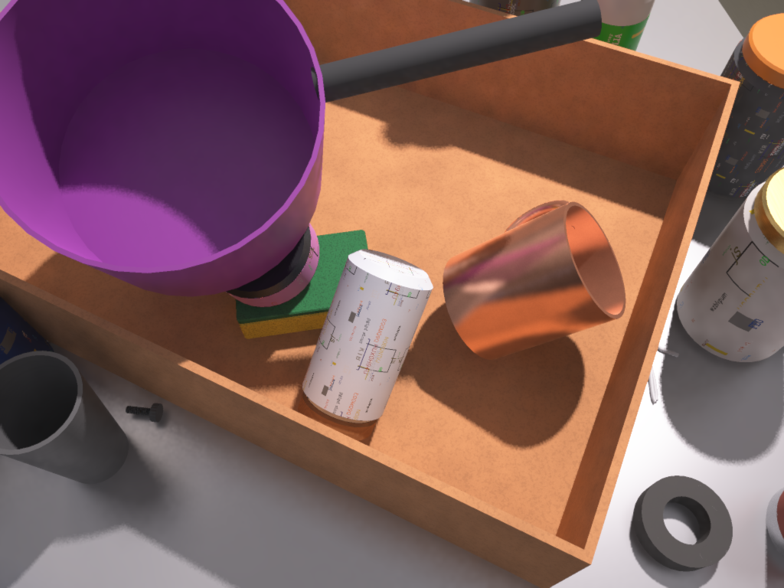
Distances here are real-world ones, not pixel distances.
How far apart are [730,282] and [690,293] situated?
2.22 inches

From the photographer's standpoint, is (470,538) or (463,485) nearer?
(470,538)

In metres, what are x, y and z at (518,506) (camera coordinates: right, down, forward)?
(0.091, 0.153, 0.466)

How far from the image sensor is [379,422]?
499mm

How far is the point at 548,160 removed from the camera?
63.2cm

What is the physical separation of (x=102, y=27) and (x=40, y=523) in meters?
0.35

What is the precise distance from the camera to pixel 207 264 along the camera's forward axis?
1.207 ft

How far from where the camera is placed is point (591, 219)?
0.48m

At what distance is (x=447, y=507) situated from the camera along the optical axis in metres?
0.38

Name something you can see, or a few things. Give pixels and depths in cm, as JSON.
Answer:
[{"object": "cup", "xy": [46, 408], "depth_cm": 45.5}, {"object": "pot", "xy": [196, 126], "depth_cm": 48.6}]

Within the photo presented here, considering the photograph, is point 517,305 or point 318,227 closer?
point 517,305

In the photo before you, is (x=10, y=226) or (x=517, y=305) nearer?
(x=517, y=305)

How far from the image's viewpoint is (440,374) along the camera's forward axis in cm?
51.9

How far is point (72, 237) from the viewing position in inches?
17.48

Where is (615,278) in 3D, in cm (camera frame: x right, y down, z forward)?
(16.7, -1.2, 48.4)

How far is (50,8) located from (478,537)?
1.379 feet

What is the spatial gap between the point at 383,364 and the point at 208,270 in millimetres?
131

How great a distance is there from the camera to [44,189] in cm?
44.0
